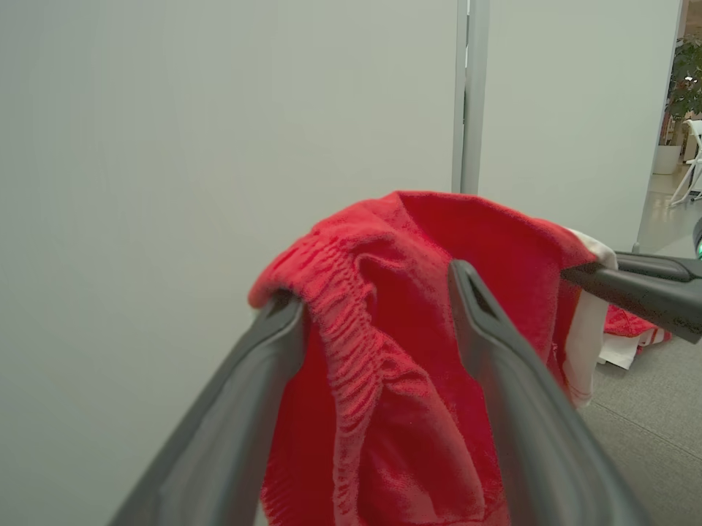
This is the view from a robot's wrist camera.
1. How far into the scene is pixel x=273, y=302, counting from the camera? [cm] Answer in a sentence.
From where the picture was taken, pixel x=273, y=302 is about 9.2 cm away.
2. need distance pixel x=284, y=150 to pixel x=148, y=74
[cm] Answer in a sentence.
The straight-line distance between pixel x=284, y=150 and pixel x=148, y=74 is 19.3 cm.
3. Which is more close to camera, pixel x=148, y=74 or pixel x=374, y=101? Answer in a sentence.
Out of pixel x=148, y=74 and pixel x=374, y=101, closest to the camera is pixel x=148, y=74.
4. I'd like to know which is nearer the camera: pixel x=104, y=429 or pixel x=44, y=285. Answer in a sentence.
Comparing pixel x=104, y=429 and pixel x=44, y=285, the smaller distance from the camera belongs to pixel x=44, y=285.
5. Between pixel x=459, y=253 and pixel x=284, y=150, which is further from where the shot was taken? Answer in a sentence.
Depth comparison of pixel x=284, y=150 and pixel x=459, y=253: the farther is pixel x=284, y=150.
